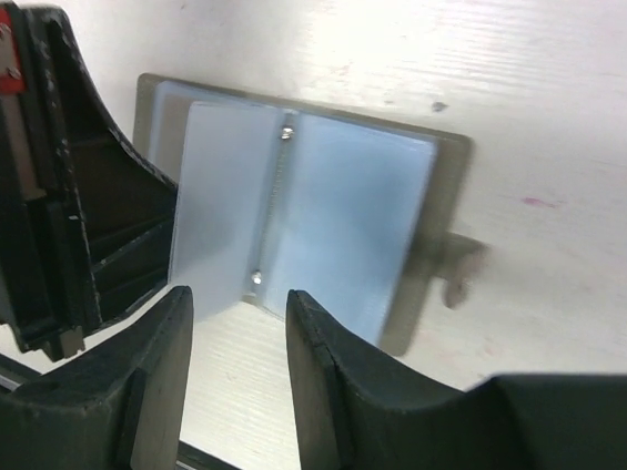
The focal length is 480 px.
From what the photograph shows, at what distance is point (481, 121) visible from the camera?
0.677 ft

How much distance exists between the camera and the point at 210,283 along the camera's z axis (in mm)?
215

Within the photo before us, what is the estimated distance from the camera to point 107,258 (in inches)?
6.18

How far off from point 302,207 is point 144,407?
0.517 feet

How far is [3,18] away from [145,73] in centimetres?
13.4

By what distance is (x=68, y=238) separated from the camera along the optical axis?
0.133 metres

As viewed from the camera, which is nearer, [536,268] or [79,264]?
[79,264]

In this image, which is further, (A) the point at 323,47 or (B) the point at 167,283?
(A) the point at 323,47

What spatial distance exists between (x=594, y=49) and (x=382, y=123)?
0.079 metres

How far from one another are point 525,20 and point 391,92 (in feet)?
0.178

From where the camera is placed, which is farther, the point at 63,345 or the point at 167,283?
the point at 167,283

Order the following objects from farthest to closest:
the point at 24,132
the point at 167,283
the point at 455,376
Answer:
the point at 455,376 → the point at 167,283 → the point at 24,132

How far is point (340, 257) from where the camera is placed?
0.220m

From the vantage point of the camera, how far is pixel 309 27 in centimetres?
21.2

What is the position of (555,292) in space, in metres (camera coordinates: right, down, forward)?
(0.100, 0.024, 0.216)

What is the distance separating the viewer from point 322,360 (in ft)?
0.289

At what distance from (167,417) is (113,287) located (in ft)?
0.263

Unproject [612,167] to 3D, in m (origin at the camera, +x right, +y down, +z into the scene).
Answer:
(0.113, -0.026, 0.200)

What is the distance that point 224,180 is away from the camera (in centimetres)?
20.0

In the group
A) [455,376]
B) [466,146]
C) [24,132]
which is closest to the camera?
[24,132]

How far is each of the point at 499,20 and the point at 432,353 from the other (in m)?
0.145

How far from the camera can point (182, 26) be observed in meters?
0.226

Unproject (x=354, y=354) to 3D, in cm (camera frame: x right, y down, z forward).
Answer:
(0.7, 2.3, 9.3)
